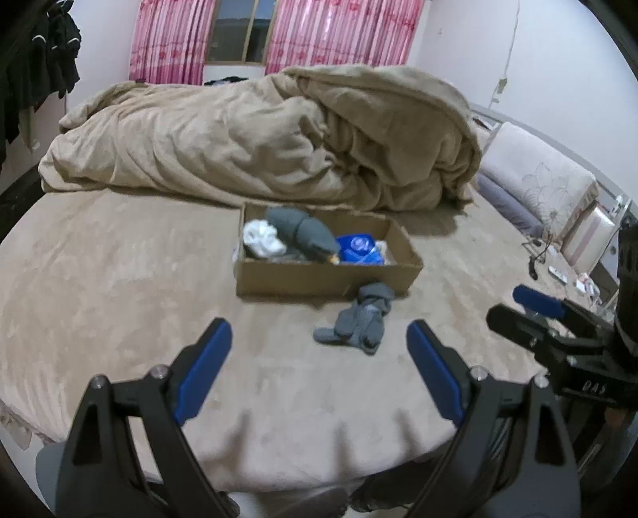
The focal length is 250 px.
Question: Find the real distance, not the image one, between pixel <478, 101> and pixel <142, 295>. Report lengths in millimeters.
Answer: Roughly 2366 mm

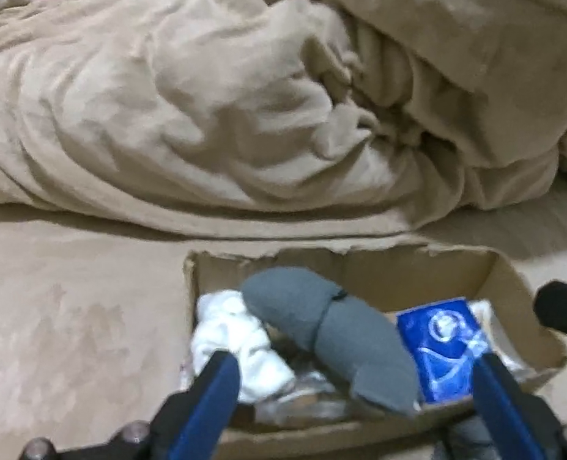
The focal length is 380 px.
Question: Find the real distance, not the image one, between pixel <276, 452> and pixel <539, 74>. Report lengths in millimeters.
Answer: Roughly 352 mm

